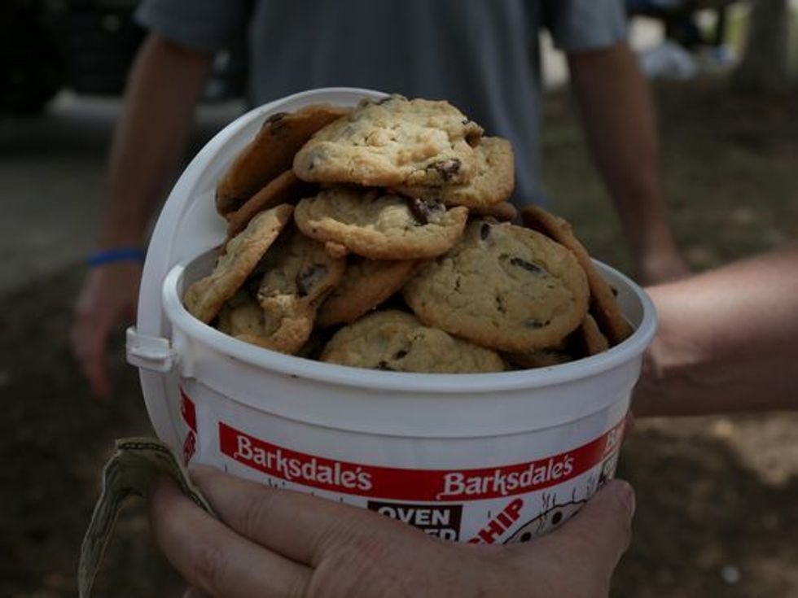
What's the distance from my viewpoint to the plastic bucket rim? [inches] Number only.
Answer:
21.8
What's the distance from my viewpoint to the golden brown cookie at (393, 146)? [inches] Number only.
Answer:
24.0
What's the distance from my viewpoint to the white plastic bucket? [inches] Number only.
Answer:
22.2
